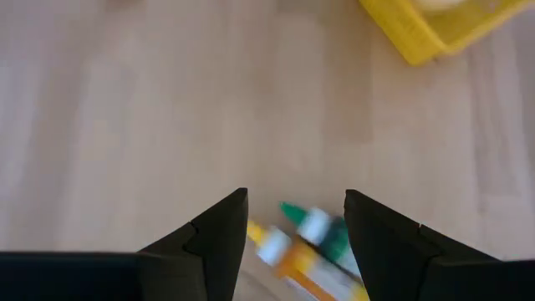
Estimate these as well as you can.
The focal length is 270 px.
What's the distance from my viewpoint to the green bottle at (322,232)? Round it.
21 cm

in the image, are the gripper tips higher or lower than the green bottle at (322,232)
higher

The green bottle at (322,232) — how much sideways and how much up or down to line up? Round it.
right: 3 cm, down: 8 cm

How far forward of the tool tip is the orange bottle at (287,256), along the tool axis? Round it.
7 cm

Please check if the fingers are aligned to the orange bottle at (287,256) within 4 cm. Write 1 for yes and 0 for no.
0

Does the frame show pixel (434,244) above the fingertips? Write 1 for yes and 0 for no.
0

